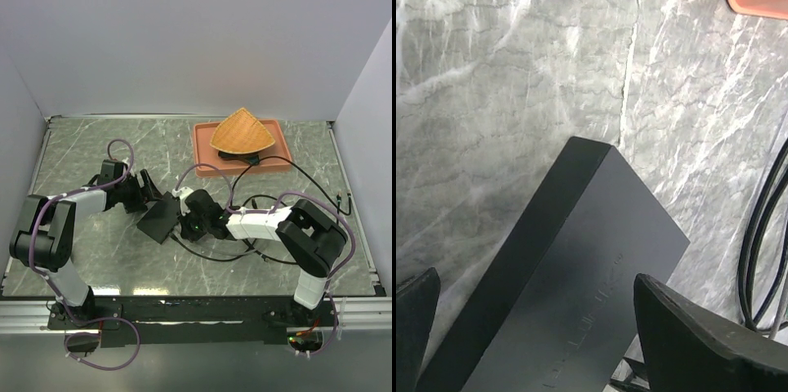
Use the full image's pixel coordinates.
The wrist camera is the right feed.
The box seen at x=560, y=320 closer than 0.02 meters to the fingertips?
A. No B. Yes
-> A. No
